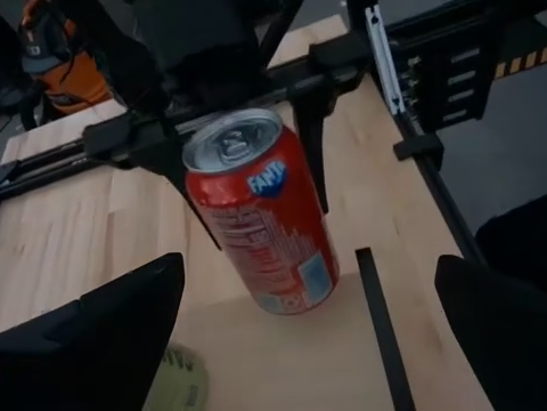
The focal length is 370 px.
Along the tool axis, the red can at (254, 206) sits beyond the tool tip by 7.6 centimetres.
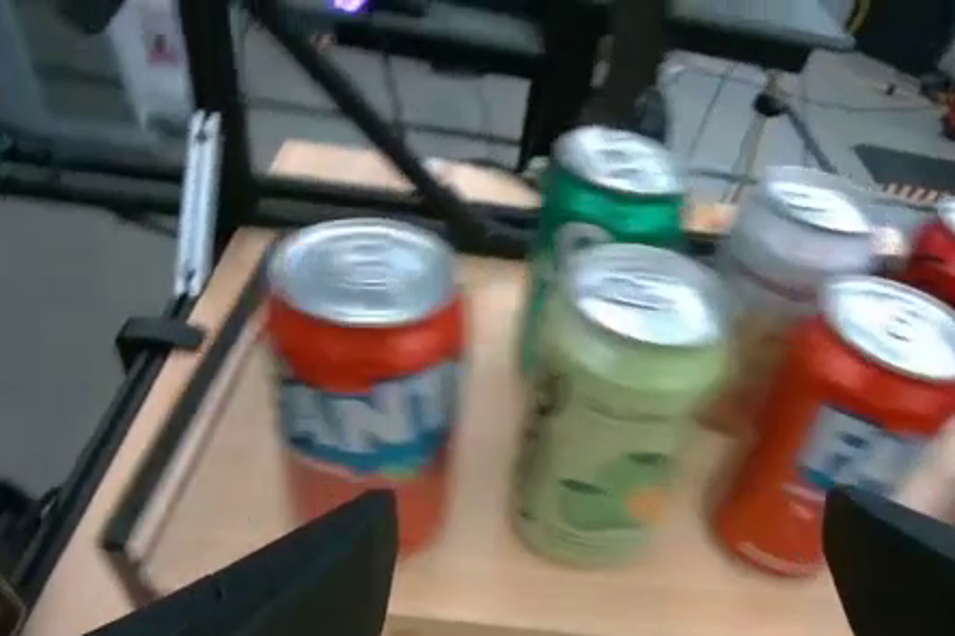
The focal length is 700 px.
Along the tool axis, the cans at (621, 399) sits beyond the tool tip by 11.2 centimetres.
